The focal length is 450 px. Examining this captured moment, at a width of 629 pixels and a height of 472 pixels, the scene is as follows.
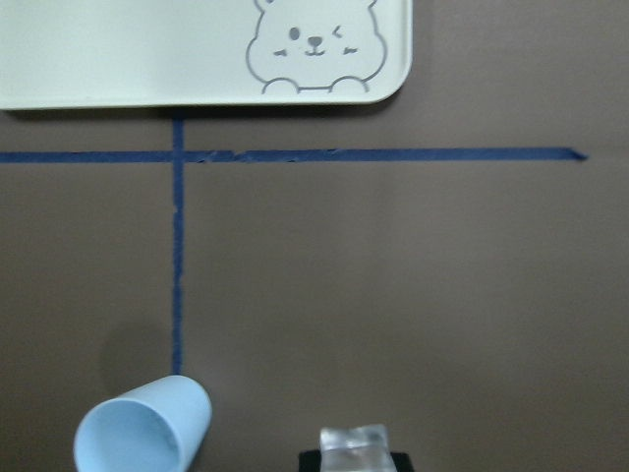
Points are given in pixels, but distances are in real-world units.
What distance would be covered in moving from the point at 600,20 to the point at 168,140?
0.350 meters

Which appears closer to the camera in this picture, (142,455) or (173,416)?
(173,416)

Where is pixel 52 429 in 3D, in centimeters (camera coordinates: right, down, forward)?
(-23.3, 17.3, 40.2)

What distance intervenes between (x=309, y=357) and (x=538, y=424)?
0.183m

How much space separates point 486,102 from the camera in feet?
1.147

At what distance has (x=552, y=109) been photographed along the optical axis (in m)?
0.343

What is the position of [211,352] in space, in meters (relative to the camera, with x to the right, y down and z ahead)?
(-0.087, 0.099, 0.381)

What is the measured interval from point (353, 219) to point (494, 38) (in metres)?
0.176

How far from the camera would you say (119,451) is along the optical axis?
0.342 metres

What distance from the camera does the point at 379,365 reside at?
36.3 centimetres

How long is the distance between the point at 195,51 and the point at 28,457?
0.387 meters

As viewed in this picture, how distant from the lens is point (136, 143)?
38.8 centimetres

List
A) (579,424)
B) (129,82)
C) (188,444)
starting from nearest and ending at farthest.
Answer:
(188,444) → (579,424) → (129,82)

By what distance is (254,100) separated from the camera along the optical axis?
14.38 inches

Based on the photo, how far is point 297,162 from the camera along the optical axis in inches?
14.54

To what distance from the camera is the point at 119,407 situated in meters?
0.332

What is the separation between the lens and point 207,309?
0.381 meters

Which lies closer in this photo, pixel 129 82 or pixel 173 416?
pixel 173 416

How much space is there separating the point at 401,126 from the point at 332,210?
0.281 ft

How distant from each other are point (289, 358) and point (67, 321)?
0.655 ft

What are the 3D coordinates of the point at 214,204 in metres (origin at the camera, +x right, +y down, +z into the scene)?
(-0.084, -0.025, 0.379)

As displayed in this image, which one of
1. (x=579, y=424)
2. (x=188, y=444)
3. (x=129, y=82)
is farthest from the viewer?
(x=129, y=82)

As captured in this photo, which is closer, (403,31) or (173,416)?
(173,416)
